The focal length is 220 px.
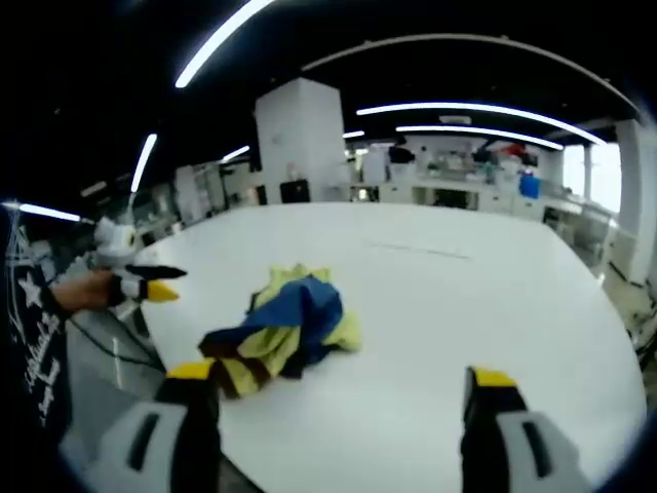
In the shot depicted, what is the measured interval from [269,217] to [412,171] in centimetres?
193.0

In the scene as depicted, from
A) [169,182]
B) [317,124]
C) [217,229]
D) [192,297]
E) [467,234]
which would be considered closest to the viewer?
[192,297]

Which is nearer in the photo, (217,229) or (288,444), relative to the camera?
(288,444)

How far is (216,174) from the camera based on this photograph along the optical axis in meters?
5.068

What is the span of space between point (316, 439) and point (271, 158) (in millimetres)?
3520

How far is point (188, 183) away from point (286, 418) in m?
6.373

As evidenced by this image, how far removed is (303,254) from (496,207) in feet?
7.299

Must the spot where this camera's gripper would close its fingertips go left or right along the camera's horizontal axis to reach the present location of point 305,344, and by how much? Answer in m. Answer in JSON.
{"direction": "left", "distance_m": 0.053}

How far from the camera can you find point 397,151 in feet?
12.835

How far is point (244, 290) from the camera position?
44.9 cm

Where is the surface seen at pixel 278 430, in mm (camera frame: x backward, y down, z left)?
(-171, 170, 62)

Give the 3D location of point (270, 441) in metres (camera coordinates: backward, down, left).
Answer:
(-0.159, 0.176, 0.069)

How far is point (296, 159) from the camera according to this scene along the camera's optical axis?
2.790m

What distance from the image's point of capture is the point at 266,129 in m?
2.776

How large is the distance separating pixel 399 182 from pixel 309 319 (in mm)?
2387

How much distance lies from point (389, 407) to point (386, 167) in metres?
2.682

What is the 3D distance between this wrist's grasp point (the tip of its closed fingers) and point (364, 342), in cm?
16.4

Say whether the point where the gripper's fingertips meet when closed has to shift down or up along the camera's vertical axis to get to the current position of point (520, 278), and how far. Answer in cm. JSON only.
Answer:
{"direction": "up", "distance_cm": 3.1}

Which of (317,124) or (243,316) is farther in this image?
(317,124)

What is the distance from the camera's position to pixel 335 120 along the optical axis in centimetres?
297.0

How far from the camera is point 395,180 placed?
93.45 inches

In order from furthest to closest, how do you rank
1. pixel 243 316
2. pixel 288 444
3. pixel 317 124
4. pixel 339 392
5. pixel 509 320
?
pixel 317 124 > pixel 243 316 > pixel 509 320 > pixel 339 392 > pixel 288 444

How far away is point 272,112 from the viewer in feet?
8.506

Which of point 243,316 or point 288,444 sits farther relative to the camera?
point 243,316

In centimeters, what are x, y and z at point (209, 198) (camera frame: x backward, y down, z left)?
(-512.1, -195.6, 362.7)

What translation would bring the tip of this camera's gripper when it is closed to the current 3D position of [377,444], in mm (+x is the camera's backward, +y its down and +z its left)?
(-24, 112, -26)

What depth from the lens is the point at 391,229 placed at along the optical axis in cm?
72.3
